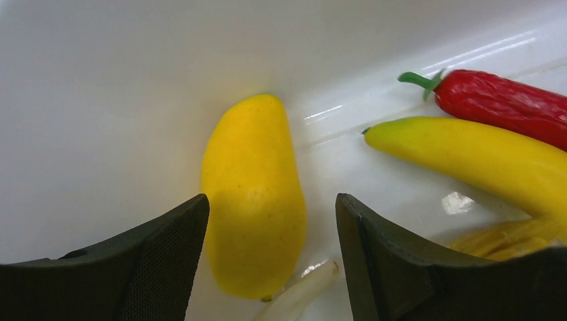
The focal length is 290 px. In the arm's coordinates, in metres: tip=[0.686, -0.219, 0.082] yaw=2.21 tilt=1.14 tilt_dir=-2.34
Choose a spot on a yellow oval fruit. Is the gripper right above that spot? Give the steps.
Yellow oval fruit: at (257, 229)
Spot straight below the gripper: (277, 201)
Offset right in the picture ~ -0.010 m
Offset up in the picture ~ -0.014 m
Picture right, in the arm's axes = (cos(yaw), sin(yaw)) = (cos(2.21), sin(2.21)) = (-0.597, 0.803)
Picture up, in the arm's axes = (-sin(yaw), cos(yaw)) = (-0.803, -0.597)
Move = offset right * picture right + offset up * picture up = -0.010 * (-0.597, 0.803) + (-0.014) * (-0.803, -0.597) = (0.017, 0.000) m
New position = tip + move = (0.686, -0.219) + (0.017, 0.000) = (0.703, -0.219) m
Distance to move = sqrt(0.017**2 + 0.000**2) = 0.017 m
Lined up (within 0.02 m)? 0.017 < 0.02, so yes
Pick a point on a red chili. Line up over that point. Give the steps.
Red chili: at (479, 97)
Spot straight below the gripper: (277, 201)
Offset right in the picture ~ 0.105 m
Offset up in the picture ~ 0.051 m
Picture right, in the arm's axes = (cos(yaw), sin(yaw)) = (cos(2.21), sin(2.21)) = (-0.597, 0.803)
Picture up, in the arm's axes = (-sin(yaw), cos(yaw)) = (-0.803, -0.597)
Move = offset right * picture right + offset up * picture up = 0.105 * (-0.597, 0.803) + 0.051 * (-0.803, -0.597) = (-0.104, 0.054) m
New position = tip + move = (0.686, -0.219) + (-0.104, 0.054) = (0.582, -0.165) m
Distance to move = sqrt((-0.104)**2 + 0.054**2) = 0.117 m
Lined up to begin with (within 0.02 m)? 0.117 >= 0.02, so no
